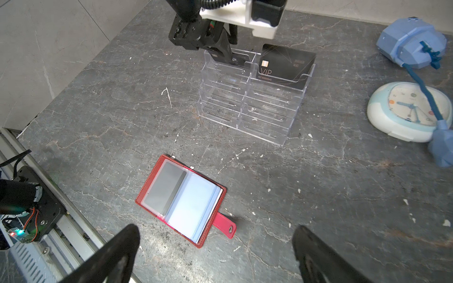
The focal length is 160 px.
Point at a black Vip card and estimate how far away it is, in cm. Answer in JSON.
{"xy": [285, 63], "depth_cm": 27.0}
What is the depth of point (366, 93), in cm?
32.5
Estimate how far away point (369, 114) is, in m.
0.295
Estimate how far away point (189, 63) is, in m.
0.455
